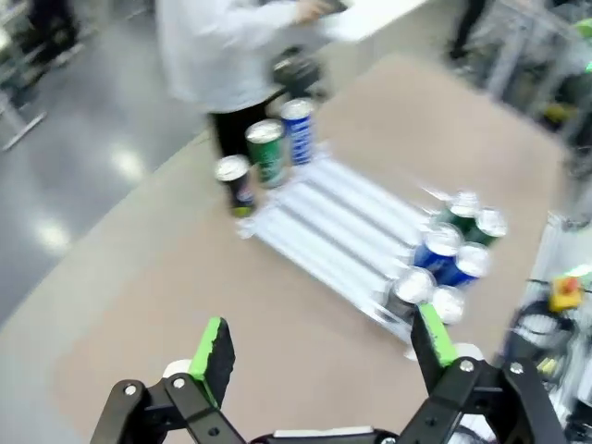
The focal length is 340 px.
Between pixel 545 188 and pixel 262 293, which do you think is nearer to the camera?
pixel 262 293

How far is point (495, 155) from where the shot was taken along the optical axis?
26.76 inches

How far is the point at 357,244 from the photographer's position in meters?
0.580

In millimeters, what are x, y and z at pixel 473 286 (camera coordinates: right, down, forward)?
(321, 109, 540)

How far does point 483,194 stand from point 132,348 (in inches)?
29.13

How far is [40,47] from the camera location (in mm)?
2434

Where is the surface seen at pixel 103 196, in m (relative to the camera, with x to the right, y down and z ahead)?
(-1.150, -0.176, 1.781)

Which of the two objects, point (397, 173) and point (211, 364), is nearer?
point (211, 364)

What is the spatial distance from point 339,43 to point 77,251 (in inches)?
92.73

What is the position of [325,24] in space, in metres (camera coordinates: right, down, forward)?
(0.101, -0.679, 0.987)

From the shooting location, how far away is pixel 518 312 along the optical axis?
64.5 centimetres

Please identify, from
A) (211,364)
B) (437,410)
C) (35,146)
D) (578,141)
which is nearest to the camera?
(437,410)

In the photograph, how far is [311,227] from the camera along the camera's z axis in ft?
1.971

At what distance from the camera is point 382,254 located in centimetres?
57.0

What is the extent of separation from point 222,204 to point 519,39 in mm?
1752

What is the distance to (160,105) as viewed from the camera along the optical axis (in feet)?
7.062

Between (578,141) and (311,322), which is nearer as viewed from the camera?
(311,322)

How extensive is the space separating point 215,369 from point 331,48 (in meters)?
2.650

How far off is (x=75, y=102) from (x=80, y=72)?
55.3 cm

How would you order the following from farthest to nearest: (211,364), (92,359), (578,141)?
(578,141) > (92,359) > (211,364)

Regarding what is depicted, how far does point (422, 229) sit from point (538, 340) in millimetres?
433

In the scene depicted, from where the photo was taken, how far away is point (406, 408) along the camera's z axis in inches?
17.70

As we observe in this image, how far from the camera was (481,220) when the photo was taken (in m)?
0.442
